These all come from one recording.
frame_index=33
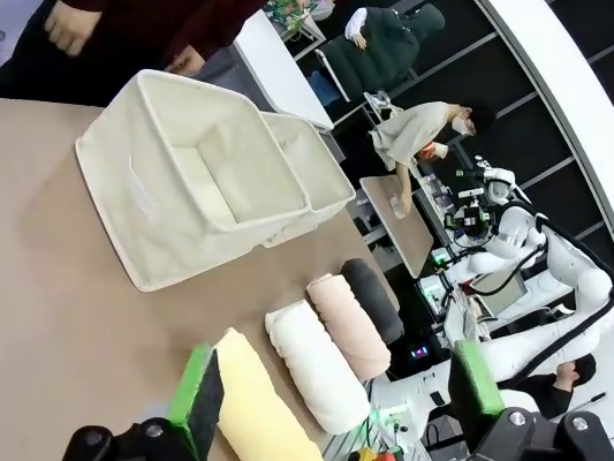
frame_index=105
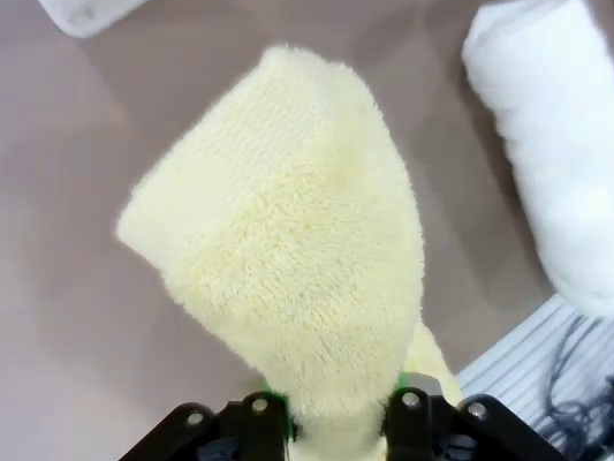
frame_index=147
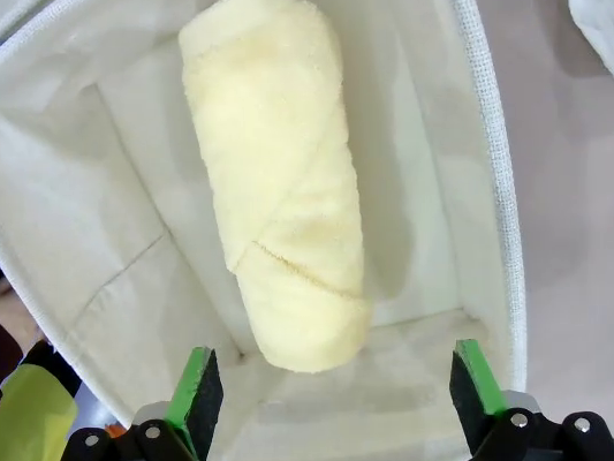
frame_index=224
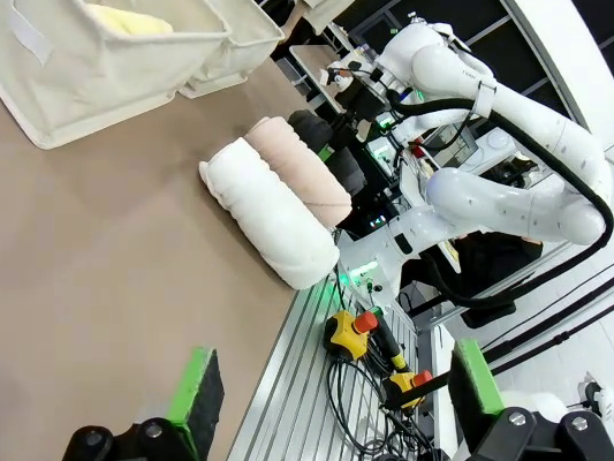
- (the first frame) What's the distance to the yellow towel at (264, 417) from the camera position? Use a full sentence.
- The distance from the camera to the yellow towel at (264, 417) comes out to 43.3 centimetres.
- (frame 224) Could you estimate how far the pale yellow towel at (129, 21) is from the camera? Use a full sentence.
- The estimated depth of the pale yellow towel at (129, 21) from the camera is 44.4 centimetres.
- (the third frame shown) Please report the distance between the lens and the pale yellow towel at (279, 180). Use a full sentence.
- The pale yellow towel at (279, 180) sits 21.2 centimetres from the camera.
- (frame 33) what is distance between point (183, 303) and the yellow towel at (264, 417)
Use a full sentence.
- A straight line from point (183, 303) to the yellow towel at (264, 417) would be 17.4 centimetres long.
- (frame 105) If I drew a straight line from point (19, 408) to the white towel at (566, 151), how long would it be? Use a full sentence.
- The segment joining point (19, 408) and the white towel at (566, 151) has a length of 38.9 centimetres.
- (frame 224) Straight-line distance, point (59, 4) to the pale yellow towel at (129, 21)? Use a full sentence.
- The distance separating point (59, 4) and the pale yellow towel at (129, 21) is roughly 19.0 centimetres.
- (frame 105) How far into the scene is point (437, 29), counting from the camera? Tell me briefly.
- The camera sees point (437, 29) at a depth of 22.3 centimetres.
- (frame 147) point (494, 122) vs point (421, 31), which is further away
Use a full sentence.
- Measured from the camera, the farther of point (494, 122) and point (421, 31) is point (421, 31).
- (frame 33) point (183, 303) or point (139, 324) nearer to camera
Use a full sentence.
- Weighing point (183, 303) against point (139, 324) for camera distance, the nearer is point (139, 324).
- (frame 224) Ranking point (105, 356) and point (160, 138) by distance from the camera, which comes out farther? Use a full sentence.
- Comparing point (160, 138) and point (105, 356), the more distant object is point (160, 138).
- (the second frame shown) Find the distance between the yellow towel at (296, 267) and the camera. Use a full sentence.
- In camera coordinates, the yellow towel at (296, 267) has a depth of 10.3 centimetres.
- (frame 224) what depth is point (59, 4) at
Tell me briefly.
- The z-distance from the camera to point (59, 4) is 26.9 centimetres.
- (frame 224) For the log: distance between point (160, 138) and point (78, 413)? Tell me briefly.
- Straight-line distance, point (160, 138) to point (78, 413): 35.2 centimetres.
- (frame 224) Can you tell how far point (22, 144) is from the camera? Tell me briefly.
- The z-distance from the camera to point (22, 144) is 31.8 centimetres.
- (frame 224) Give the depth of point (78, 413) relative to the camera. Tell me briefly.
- The z-distance from the camera to point (78, 413) is 24.6 centimetres.
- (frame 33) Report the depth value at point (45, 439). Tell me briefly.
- Along the camera's viewing axis, point (45, 439) is 27.0 centimetres out.
